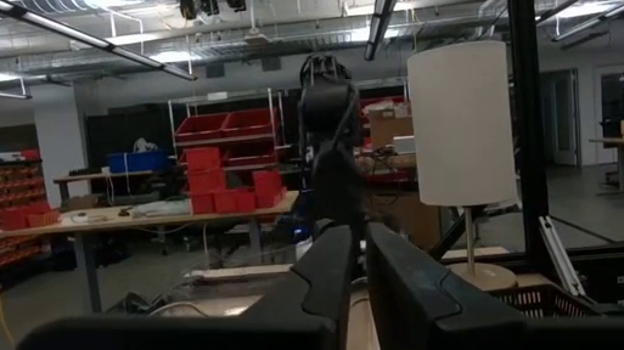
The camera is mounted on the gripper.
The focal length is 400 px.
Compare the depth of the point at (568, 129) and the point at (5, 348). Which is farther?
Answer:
the point at (568, 129)
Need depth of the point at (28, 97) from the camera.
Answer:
15.5 feet
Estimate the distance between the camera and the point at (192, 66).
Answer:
15.7 feet
